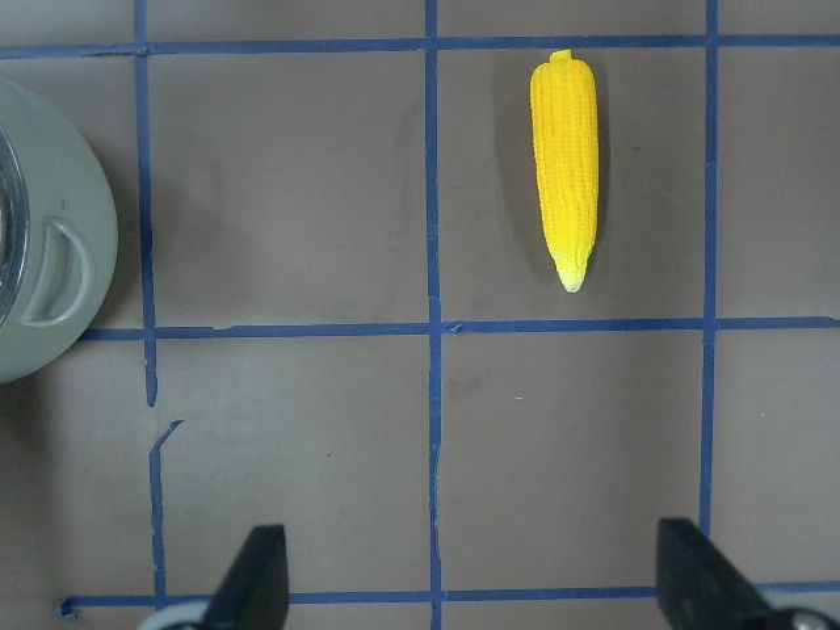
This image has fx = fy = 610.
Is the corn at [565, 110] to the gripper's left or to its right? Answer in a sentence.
To bring the tool in line with the corn, nudge it right.

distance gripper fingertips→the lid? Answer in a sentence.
Distance from the claw tips to the lid is estimated at 37.5 cm.

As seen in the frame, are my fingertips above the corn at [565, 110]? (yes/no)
No.

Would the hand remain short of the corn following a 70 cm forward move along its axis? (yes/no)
no

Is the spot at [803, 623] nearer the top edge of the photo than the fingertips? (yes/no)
No.

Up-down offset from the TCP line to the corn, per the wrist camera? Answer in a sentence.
Relative to where the jaws point in the wrist view, the corn is 18.4 cm up.

